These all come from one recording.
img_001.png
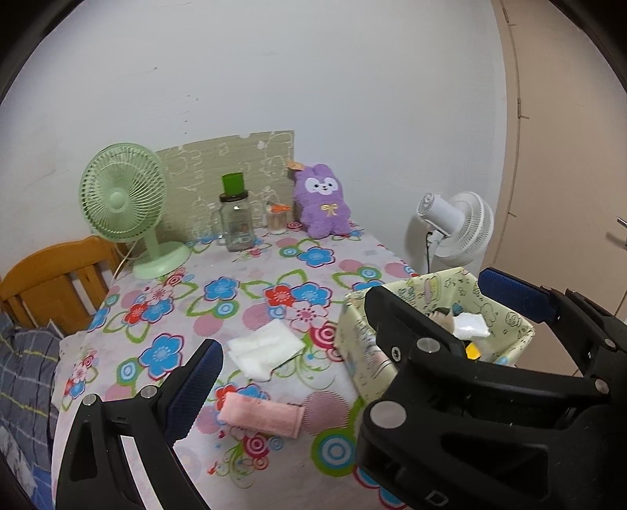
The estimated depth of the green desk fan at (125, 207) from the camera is 34.7cm.
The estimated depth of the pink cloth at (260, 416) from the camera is 22.5cm.
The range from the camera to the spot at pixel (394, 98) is 60.9cm.
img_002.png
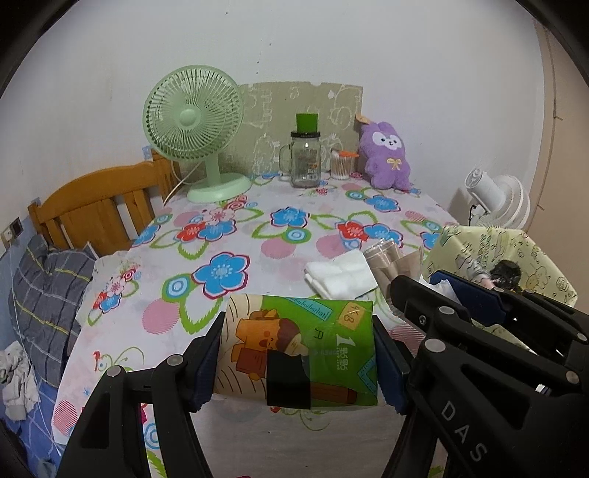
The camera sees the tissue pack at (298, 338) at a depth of 9.2cm.
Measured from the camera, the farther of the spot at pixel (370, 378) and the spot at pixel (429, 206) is the spot at pixel (429, 206).
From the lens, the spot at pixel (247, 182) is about 55.4cm away.
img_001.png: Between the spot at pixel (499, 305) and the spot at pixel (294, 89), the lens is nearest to the spot at pixel (499, 305).
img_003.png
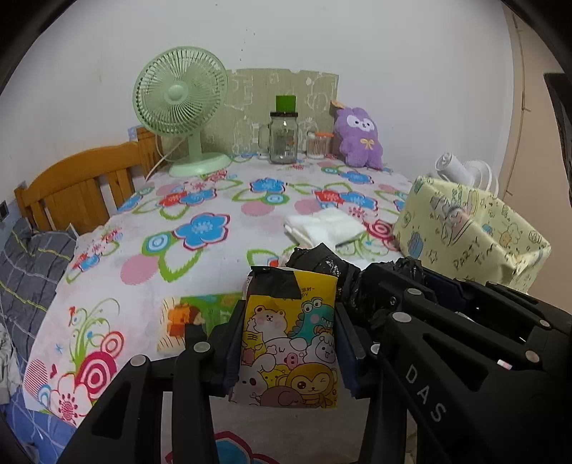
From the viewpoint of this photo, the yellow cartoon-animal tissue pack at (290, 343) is 9.5cm away.
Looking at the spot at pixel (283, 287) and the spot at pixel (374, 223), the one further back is the spot at pixel (374, 223).
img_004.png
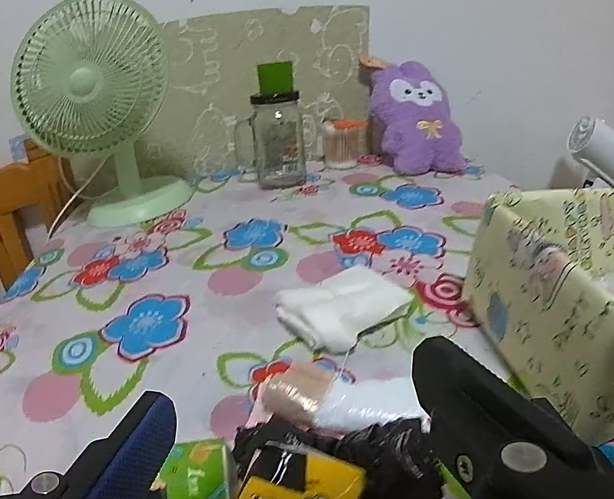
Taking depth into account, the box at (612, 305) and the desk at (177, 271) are 38.0cm apart.
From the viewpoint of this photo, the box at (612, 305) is 14.8cm away.
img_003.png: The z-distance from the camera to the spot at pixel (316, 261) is 15.0cm.
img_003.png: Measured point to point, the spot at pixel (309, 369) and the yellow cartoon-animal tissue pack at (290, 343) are 1.6cm apart.
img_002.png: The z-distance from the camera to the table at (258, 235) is 37.7cm.
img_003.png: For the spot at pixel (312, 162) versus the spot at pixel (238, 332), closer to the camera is the spot at pixel (238, 332).
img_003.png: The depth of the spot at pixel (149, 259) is 23.7cm.
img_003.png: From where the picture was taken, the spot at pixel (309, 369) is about 9.0cm away.
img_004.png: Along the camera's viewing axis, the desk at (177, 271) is 41.7cm out.
